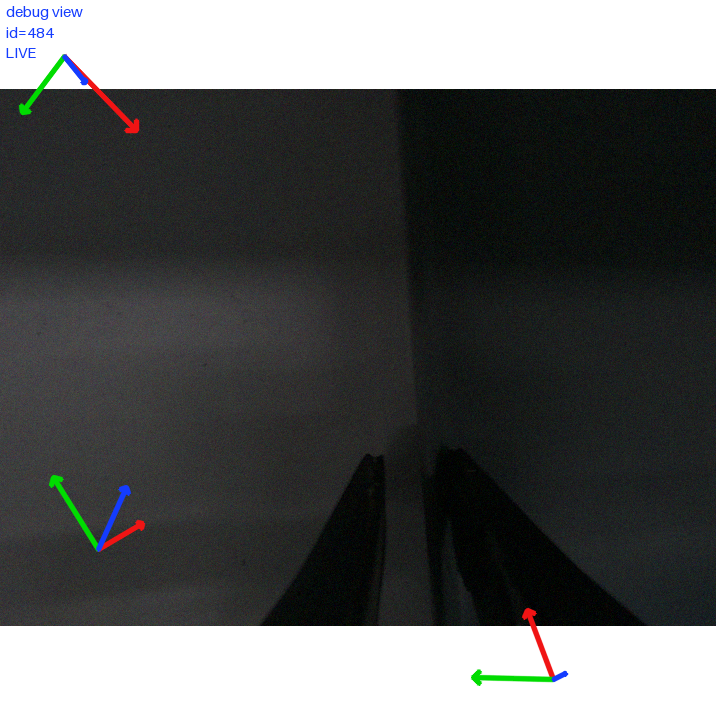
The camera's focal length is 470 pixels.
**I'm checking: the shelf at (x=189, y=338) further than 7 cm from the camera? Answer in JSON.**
{"result": true}

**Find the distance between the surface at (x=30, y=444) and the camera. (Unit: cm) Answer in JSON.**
{"result_cm": 10.3}

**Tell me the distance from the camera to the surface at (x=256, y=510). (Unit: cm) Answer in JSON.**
{"result_cm": 10.4}

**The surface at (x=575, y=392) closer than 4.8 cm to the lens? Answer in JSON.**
{"result": false}

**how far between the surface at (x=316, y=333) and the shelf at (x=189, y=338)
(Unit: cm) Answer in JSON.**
{"result_cm": 3.0}

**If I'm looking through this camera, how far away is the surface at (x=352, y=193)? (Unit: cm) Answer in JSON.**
{"result_cm": 11.8}

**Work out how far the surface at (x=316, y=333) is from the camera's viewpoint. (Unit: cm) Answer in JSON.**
{"result_cm": 11.2}

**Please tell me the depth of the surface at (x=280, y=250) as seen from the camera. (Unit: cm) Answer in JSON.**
{"result_cm": 11.5}

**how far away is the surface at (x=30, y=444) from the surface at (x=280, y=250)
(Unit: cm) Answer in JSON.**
{"result_cm": 7.1}

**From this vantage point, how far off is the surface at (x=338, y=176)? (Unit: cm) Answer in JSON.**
{"result_cm": 11.9}

